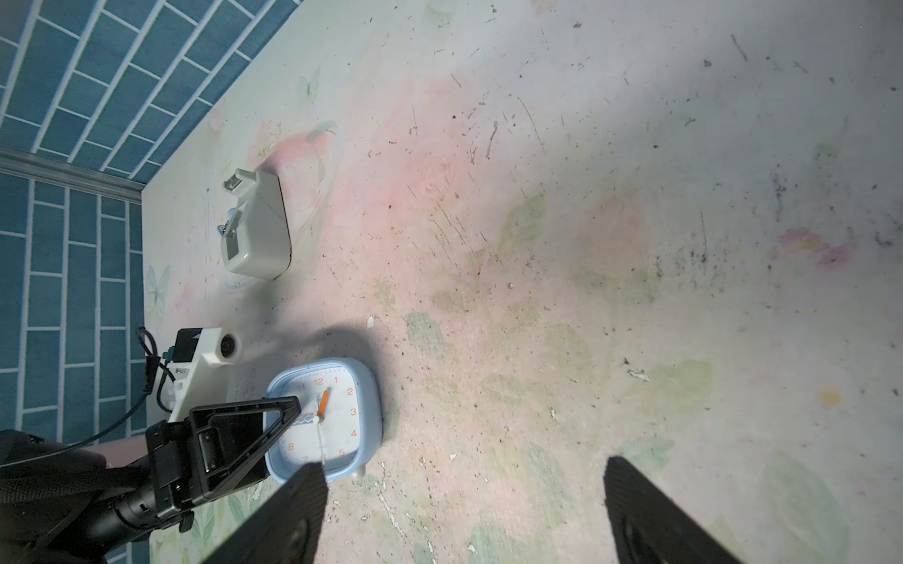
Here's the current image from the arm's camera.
Relative to my fingertips, how far to the side is the light-blue rounded-square plastic alarm clock?
A) 12.2 centimetres right
B) 12.2 centimetres left
B)
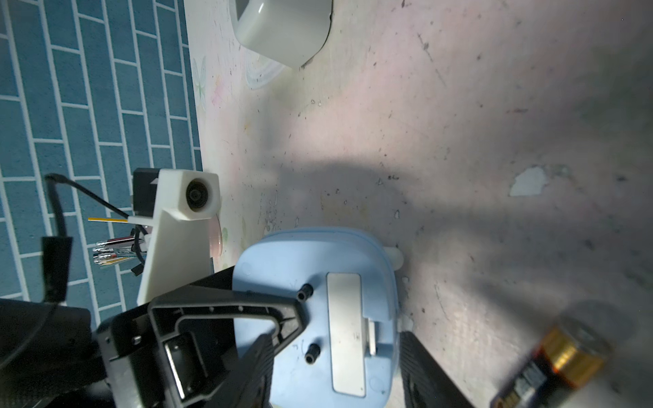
Relative to my fingertips, how far to the side is the battery?
A) 7.7 centimetres left
B) 7.7 centimetres right
B)
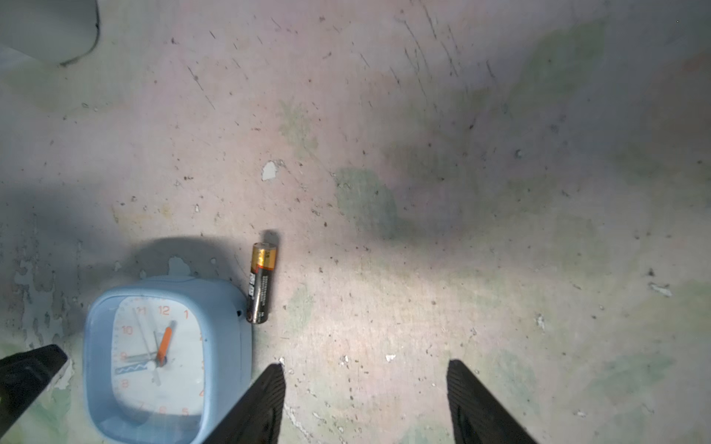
Relative to my fingertips, how far to the side is the alarm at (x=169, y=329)?
A) 11.8 centimetres left
B) 11.8 centimetres right
A)
